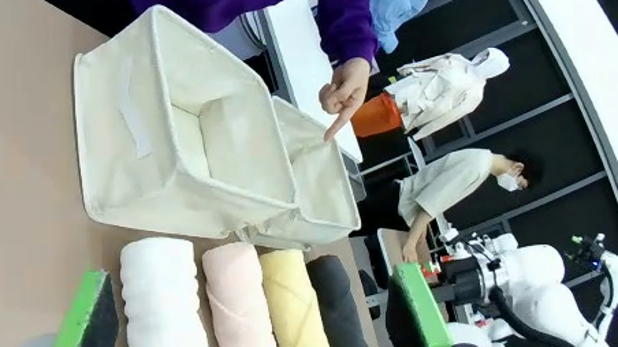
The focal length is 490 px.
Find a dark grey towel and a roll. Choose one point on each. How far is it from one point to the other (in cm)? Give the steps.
Dark grey towel: pixel (330, 279), depth ≈ 88.8 cm
Roll: pixel (241, 318), depth ≈ 59.1 cm
Offset in the image plane ≈ 16.7 cm
Depth offset = 88.8 - 59.1 = 29.7 cm
Distance = √(offset in the image plane² + depth offset²) = √(16.7² + 29.7²) = 34.1 cm
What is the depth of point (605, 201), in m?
3.416
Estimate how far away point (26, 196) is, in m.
0.449
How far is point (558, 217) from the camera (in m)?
3.656
